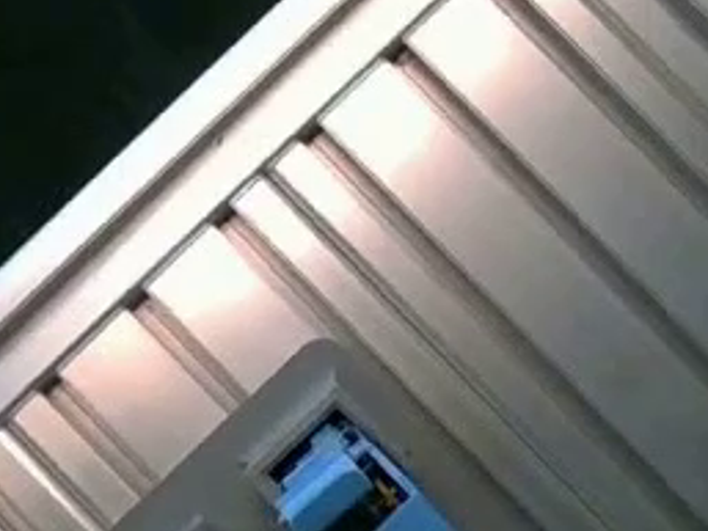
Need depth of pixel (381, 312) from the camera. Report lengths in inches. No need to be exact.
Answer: 14
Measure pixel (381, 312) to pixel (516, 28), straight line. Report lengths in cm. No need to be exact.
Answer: 10
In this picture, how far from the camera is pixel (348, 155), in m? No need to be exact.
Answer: 0.36
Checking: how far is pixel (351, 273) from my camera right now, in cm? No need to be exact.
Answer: 36
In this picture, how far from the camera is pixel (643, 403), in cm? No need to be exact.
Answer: 36
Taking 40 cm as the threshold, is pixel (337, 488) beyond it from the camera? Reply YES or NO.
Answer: NO
